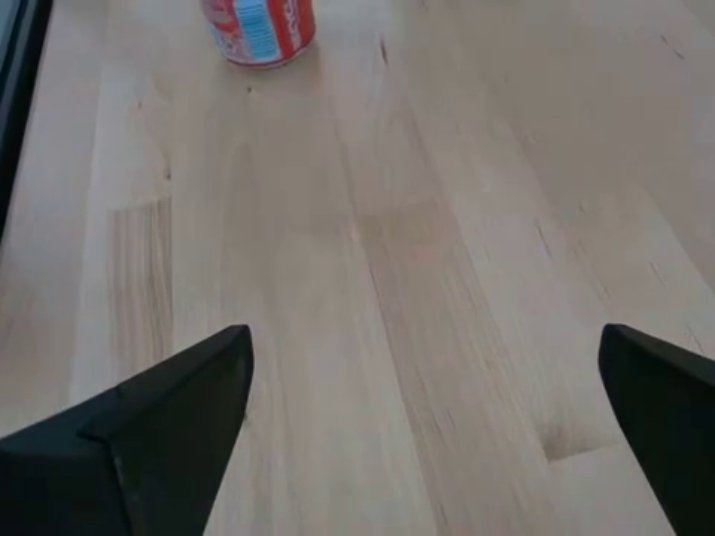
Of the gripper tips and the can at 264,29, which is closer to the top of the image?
the can at 264,29
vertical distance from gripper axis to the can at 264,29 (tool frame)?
3.4 in up
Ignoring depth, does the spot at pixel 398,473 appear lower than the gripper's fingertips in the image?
yes
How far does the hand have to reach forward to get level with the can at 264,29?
approximately 9.0 in
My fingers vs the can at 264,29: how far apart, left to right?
3.2 in to the left
